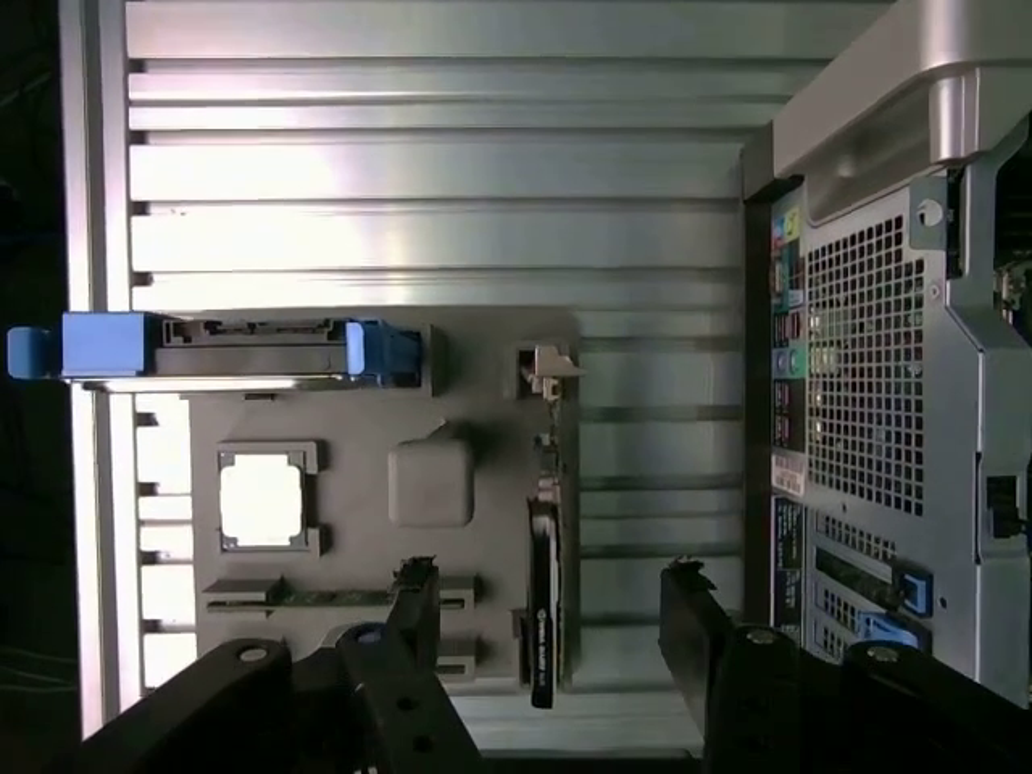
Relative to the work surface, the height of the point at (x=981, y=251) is 15.1cm.
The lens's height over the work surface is 36.2cm.
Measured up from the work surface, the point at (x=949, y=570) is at 15.4cm.
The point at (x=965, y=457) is 16.1cm above the work surface.
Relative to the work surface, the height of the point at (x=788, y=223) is 3.5cm.
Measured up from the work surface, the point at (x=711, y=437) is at 0.0cm.
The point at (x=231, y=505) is 2.4cm above the work surface.
